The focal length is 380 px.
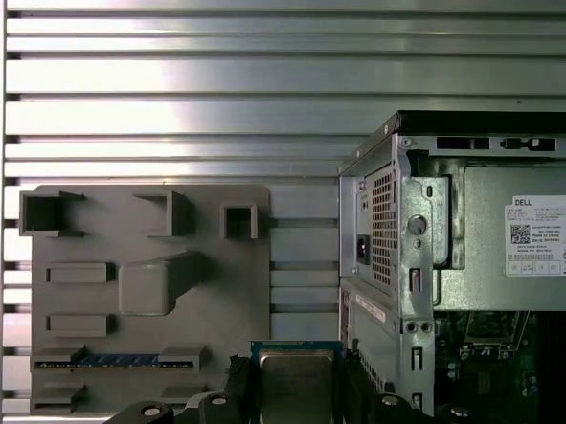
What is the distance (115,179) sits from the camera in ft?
1.157

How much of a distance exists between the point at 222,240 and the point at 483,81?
29.0 cm

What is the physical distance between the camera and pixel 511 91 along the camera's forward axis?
36.8cm

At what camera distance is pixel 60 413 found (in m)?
0.312

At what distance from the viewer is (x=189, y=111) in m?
0.358

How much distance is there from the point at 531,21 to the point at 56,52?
17.95 inches

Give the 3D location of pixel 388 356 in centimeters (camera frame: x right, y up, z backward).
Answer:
(5.6, -7.7, -20.0)

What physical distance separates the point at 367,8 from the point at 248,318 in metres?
0.314

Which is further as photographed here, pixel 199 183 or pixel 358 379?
pixel 199 183

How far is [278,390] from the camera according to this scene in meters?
0.145

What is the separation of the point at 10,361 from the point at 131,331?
0.121 meters

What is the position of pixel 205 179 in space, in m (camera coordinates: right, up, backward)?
(-0.073, 0.030, -0.355)

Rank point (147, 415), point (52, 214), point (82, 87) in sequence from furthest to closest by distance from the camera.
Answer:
point (82, 87)
point (52, 214)
point (147, 415)

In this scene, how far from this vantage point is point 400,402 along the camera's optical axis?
10.5cm

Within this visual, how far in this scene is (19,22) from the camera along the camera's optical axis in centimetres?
35.8

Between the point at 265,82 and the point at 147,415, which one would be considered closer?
the point at 147,415

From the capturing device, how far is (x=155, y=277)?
0.205 metres

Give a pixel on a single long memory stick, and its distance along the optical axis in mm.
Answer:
[121, 358], 328 mm
